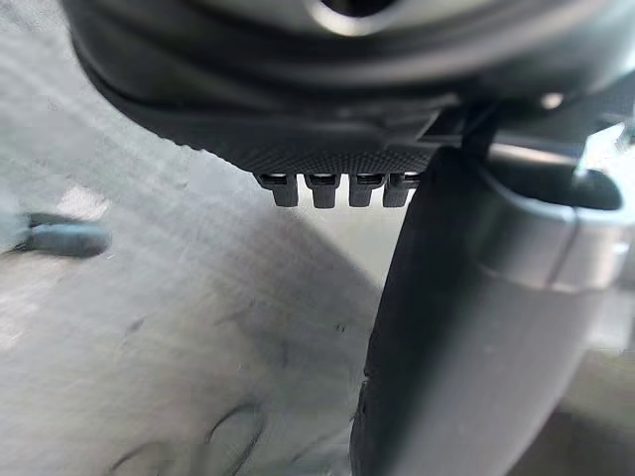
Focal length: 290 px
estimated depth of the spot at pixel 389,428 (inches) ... 2.8
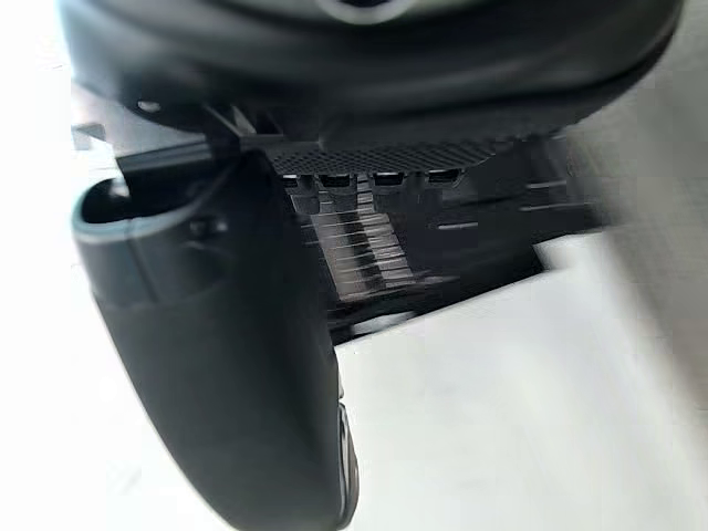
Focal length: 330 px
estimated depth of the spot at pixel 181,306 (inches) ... 1.8
